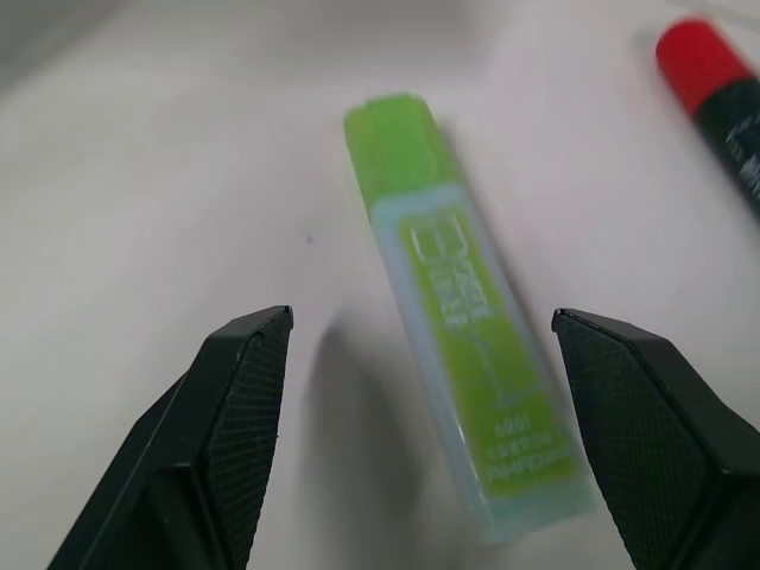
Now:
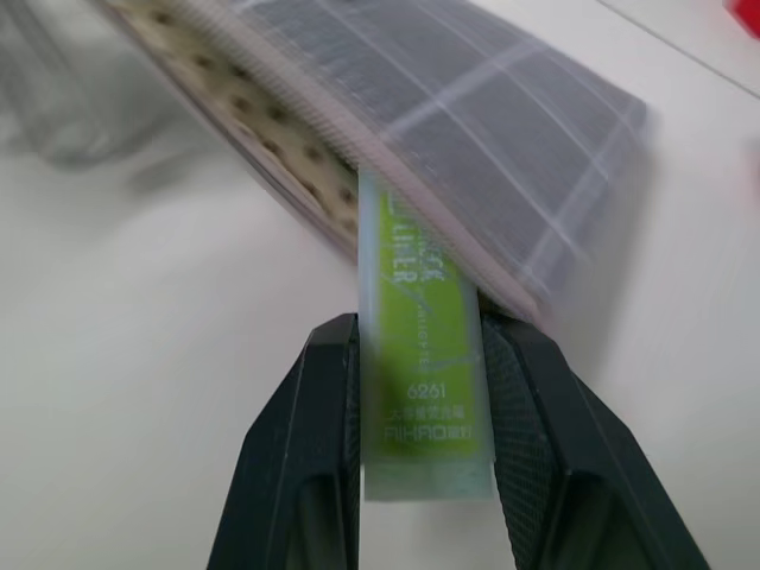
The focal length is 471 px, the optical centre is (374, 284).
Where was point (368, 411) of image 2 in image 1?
moved
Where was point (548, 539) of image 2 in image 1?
on the gripper
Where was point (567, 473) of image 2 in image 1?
on the gripper
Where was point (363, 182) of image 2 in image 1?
moved
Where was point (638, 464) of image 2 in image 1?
on the gripper
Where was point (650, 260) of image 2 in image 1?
[522, 214]
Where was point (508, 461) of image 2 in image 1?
on the gripper
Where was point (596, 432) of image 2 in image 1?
on the gripper
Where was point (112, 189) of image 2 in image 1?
out of view
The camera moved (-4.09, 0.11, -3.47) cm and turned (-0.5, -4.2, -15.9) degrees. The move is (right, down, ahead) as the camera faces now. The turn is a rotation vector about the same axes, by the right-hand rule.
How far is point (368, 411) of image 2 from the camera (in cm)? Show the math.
Match in image 1: it moved, so can't triangulate
Estimated depth: about 8.3 cm
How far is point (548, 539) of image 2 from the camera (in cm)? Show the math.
Match in image 1: it moves with the camera, so can't triangulate
Estimated depth: about 6.2 cm
